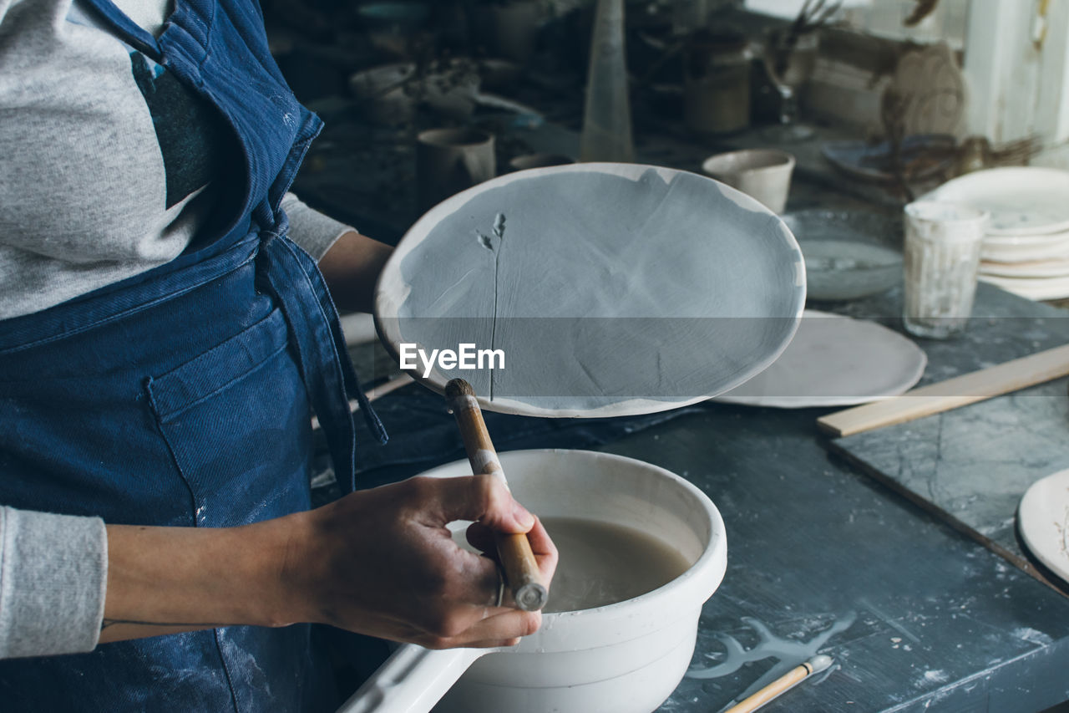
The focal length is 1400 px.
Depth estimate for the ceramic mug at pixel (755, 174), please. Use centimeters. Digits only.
129.8
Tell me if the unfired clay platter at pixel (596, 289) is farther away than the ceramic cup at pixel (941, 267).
nope
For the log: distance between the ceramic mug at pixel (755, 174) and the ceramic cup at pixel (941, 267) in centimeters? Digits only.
18.9
